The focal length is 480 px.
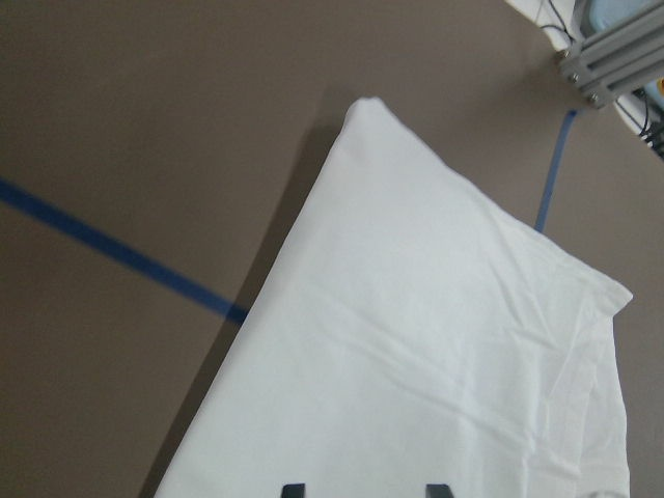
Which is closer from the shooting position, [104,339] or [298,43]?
[104,339]

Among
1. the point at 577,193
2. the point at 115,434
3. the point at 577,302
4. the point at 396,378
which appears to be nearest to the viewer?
the point at 115,434

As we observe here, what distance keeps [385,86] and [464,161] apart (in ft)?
0.289

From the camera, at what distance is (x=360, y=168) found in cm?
33.7

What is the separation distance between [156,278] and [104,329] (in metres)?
0.035

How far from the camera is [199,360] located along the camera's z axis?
0.258 m

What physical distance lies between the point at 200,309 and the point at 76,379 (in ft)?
0.221

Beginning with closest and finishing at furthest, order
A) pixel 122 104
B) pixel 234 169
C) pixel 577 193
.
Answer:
pixel 122 104
pixel 234 169
pixel 577 193

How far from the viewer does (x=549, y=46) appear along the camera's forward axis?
1.574ft

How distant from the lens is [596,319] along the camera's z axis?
43.2 cm

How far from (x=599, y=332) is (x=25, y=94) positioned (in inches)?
18.15

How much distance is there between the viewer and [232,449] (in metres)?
0.258

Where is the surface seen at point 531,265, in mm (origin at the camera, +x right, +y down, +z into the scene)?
(167, 11, 405)

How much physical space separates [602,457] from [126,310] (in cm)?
38.7

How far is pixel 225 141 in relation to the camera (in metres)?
0.291

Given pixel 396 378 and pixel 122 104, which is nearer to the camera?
pixel 122 104

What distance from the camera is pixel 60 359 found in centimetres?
22.8

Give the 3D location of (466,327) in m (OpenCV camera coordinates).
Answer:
(0.098, 0.056, 0.355)

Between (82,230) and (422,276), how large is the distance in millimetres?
218

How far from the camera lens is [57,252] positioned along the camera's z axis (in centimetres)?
23.6

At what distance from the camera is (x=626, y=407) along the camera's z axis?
425mm

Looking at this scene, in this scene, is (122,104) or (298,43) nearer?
(122,104)

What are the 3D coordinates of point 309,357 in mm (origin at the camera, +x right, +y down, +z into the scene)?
(-14, 63, 290)
